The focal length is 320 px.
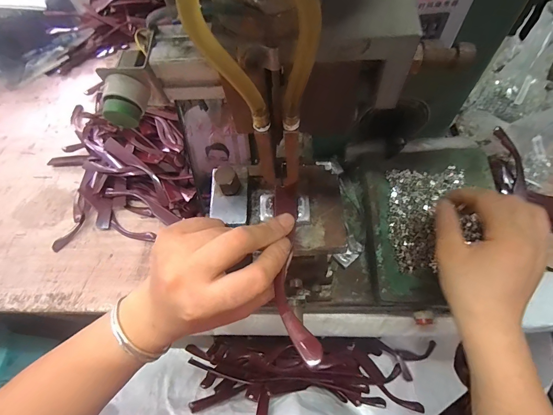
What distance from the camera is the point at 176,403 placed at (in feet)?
1.527

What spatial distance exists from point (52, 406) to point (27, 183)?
0.442m

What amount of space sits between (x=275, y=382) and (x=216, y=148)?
0.363 m

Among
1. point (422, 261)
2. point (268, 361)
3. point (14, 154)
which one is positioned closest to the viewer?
point (422, 261)

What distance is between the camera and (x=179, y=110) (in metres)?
0.350

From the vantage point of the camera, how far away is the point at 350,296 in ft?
1.255

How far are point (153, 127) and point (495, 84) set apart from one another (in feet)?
1.923

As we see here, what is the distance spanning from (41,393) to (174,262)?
7.43 inches

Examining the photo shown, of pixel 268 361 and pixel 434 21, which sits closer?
pixel 434 21

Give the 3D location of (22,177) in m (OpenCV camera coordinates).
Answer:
(-0.459, -0.053, 0.575)

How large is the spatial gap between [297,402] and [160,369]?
0.228m

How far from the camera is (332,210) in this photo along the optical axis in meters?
0.273

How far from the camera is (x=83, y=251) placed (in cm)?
49.4

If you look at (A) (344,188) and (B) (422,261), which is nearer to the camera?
(B) (422,261)

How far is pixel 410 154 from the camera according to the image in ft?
1.429

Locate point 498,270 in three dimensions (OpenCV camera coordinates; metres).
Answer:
(0.186, 0.053, 0.267)

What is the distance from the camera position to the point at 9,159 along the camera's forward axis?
0.600 m

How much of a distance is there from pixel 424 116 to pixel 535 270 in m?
0.208

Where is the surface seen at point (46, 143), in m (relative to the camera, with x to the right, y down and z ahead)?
(-0.440, -0.123, 0.609)

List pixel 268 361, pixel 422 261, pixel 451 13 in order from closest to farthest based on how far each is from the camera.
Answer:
pixel 451 13, pixel 422 261, pixel 268 361

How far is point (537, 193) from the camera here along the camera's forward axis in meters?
0.500

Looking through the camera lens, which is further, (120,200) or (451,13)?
(120,200)

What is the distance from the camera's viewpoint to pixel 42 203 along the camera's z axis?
1.786 ft
